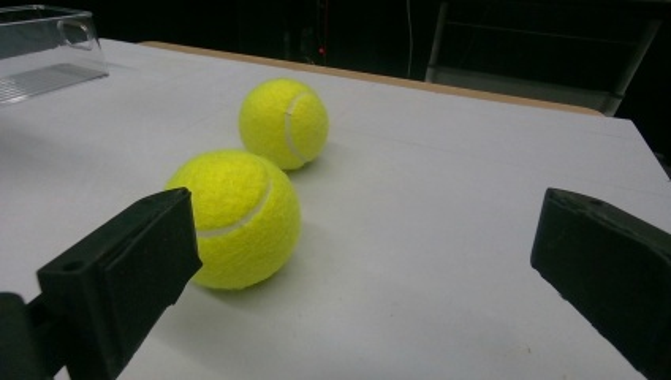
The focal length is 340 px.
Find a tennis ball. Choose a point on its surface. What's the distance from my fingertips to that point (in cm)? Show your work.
Where the fingertips would meet: pixel (361, 216), depth ~ 11.2 cm
Tennis ball: pixel (246, 206), depth ~ 14.0 cm
Ahead = object depth - fingertip depth = 14.0 - 11.2 = 2.8 cm
Right of the fingertips ~ -4.5 cm
Down from the fingertips ~ -0.2 cm
Total distance = sqrt(ahead**2 + right**2 + down**2) = sqrt(2.8**2 + (-4.5)**2 + (-0.2)**2) = 5.3 cm
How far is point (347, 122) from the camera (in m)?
0.341
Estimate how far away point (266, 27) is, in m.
1.304
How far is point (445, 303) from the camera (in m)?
0.172
